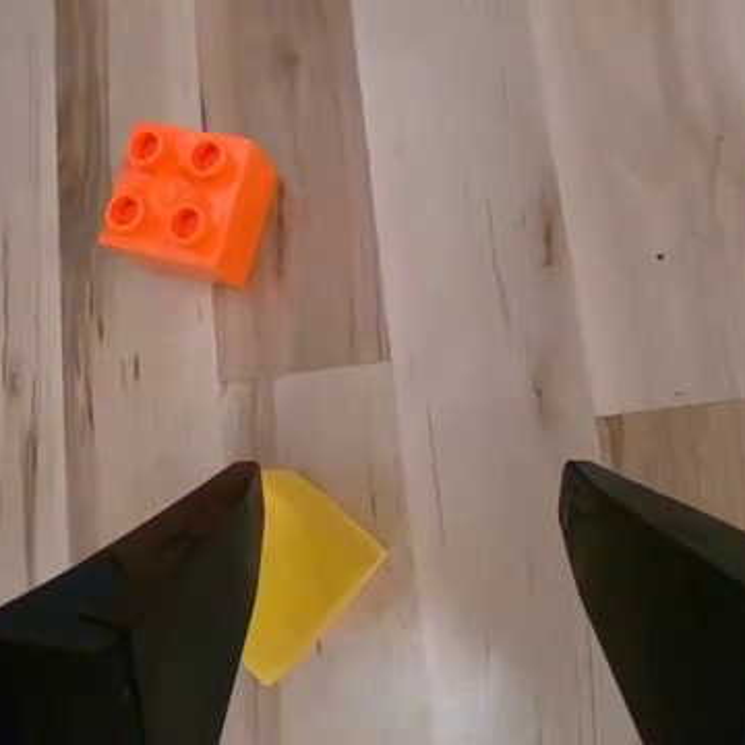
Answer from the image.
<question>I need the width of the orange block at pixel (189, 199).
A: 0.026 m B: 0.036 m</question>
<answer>B: 0.036 m</answer>
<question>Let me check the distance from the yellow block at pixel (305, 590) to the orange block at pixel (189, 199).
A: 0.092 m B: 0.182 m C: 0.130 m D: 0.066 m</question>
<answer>A: 0.092 m</answer>
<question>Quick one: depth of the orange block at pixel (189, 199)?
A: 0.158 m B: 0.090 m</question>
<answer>A: 0.158 m</answer>
